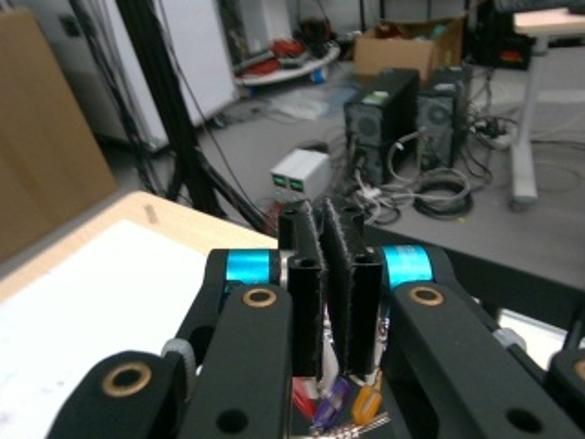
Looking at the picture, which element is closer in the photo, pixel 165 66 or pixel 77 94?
pixel 165 66

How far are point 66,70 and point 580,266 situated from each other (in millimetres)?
2450

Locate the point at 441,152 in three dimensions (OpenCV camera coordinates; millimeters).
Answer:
(609, -274, 1652)

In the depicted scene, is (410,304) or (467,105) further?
(467,105)

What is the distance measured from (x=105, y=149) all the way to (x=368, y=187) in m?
1.701

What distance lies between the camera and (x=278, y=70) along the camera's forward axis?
2716mm

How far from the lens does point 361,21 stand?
2953mm

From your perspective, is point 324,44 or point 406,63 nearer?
point 406,63

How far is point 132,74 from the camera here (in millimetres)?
1827

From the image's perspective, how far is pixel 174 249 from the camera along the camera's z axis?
533 mm

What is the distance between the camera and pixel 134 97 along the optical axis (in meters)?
1.876

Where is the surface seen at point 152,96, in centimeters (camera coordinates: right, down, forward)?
(-47.0, -41.5, 131.1)

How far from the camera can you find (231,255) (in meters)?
0.090

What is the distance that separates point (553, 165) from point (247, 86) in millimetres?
1931

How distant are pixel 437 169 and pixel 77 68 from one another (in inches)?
73.27

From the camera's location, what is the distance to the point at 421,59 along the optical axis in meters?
2.243

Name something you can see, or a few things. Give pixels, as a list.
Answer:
- coloured tags (340, 401)

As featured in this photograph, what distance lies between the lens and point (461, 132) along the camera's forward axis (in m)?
1.714
